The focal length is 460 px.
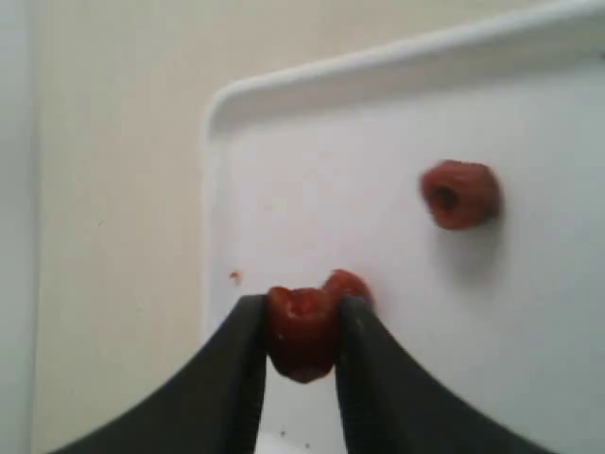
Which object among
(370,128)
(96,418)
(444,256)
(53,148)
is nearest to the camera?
(444,256)

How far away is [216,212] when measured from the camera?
0.261 metres

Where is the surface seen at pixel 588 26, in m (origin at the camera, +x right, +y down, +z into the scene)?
(0.095, -0.059, 0.154)

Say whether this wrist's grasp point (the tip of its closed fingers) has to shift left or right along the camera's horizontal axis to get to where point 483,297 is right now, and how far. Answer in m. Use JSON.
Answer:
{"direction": "right", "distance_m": 0.066}

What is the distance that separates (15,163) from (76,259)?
4.08 inches

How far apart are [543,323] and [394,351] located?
9.9 centimetres

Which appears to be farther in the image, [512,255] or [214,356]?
[512,255]

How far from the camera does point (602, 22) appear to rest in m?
0.152

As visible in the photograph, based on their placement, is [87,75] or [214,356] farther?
[87,75]

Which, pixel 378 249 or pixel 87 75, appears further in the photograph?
pixel 87 75

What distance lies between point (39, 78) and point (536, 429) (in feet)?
1.448

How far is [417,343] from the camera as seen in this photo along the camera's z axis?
19.1 centimetres

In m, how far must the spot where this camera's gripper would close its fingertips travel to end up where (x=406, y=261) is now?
0.085

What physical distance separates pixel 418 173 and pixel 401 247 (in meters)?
0.031

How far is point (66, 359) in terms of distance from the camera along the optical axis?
36.8 centimetres

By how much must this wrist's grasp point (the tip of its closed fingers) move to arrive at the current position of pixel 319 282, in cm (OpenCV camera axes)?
(0.7, 0.4, 10.1)

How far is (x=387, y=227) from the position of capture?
198 millimetres

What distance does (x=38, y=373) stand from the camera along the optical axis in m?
0.396

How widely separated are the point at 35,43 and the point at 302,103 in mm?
314

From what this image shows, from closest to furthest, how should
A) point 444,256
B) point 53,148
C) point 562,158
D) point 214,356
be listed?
point 214,356 → point 562,158 → point 444,256 → point 53,148

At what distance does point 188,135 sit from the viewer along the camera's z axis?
0.287 meters

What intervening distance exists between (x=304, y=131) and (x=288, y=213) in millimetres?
41

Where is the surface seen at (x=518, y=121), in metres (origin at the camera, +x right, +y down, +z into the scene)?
(0.077, -0.030, 0.166)

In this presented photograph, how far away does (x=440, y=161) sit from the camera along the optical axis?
0.181 metres

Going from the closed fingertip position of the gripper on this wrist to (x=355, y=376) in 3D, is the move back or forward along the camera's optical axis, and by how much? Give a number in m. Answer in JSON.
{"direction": "back", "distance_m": 0.026}

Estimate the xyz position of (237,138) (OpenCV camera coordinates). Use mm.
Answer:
(-34, -37, 254)

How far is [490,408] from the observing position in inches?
6.84
